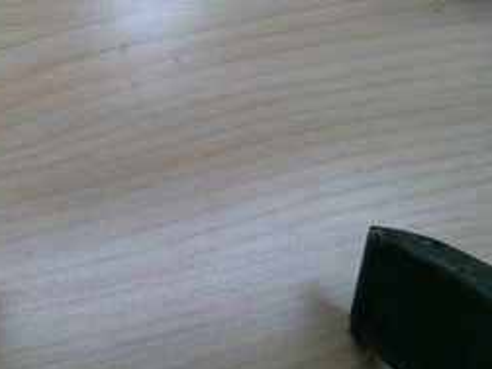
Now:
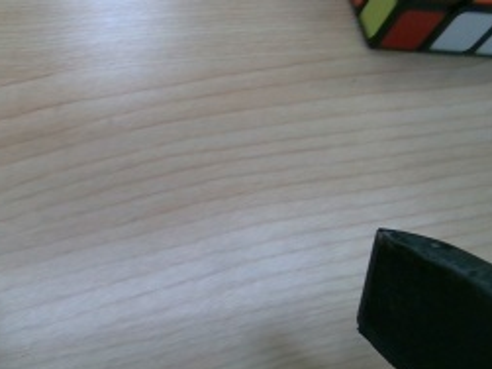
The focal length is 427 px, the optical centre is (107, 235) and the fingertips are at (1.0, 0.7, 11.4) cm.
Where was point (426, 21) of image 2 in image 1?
out of view
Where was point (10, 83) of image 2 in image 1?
[74, 27]
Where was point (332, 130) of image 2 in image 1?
[414, 63]
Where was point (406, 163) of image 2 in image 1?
out of view
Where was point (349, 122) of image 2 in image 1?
[433, 54]
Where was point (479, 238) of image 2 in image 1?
out of view
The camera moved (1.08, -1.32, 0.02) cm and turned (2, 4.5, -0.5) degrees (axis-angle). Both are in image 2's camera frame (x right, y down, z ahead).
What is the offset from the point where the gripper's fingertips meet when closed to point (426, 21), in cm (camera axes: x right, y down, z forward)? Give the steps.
Same point in image 1: out of view, so can't triangulate
Estimated depth ~ 14.5 cm
Right of the camera ~ 11.0 cm
Down from the camera ~ -7.4 cm
Offset = (right, down, depth) - fingertips = (11.0, -7.4, 14.5) - (1.0, 0.7, 11.4) = (10.0, -8.1, 3.1) cm
Would the fingertips close on that exact spot? no
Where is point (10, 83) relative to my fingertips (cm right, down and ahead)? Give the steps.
Same point in image 1: (74, 27)
Lens distortion: small
With the camera's turn undone = (74, 27) rotated by (-2, -4.5, 0.5) degrees = (43, 43)
Shift in y = 43 - 83 = -40 px
Pixels from centre = 43 - 235 = -192 px
Depth = (focal length * move down - pixels from centre * move ahead) / shift = (427 * (-1.32) - (-192) * 0.02) / (-40) = (-563.64 - (-3.84)) / (-40) = -559.8 / (-40) = 14.0 cm
Right of the camera = (x - centre x) * depth / focal length = (10 - 107) * 14.0 / 427 = -3.2 cm
Down from the camera = (y - centre y) * depth / focal length = (83 - 235) * 14.0 / 427 = -5.0 cm
Offset = (right, down, depth) - fingertips = (-3.2, -5.0, 14.0) - (1.0, 0.7, 11.4) = (-4.2, -5.7, 2.6) cm
Would the fingertips close on that exact spot? no
